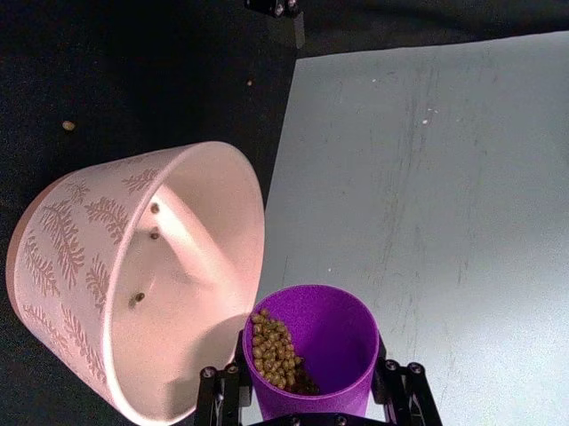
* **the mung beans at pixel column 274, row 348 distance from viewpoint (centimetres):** 15.7
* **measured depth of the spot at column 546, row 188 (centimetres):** 61.9
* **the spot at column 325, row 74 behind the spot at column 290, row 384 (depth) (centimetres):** 62.5
